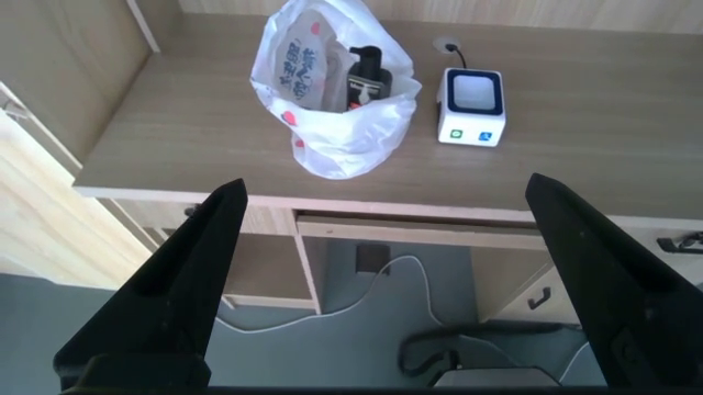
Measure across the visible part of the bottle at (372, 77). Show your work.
Physical size ≈ 6.4 cm
Endpoints: (347, 77), (391, 77)
Apparent size = 391 − 347 = 44 px
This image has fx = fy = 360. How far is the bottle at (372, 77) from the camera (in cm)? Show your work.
Depth = focal length × physical size ÷ apparent size = 360 × 6.4 ÷ 44 = 52.4 cm
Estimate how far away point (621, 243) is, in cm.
9.1
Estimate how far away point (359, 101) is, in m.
0.559
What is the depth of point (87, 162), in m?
0.565
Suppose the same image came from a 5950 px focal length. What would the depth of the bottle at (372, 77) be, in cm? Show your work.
Depth = focal length × physical size ÷ apparent size = 5950 × 6.4 ÷ 44 = 865.5 cm
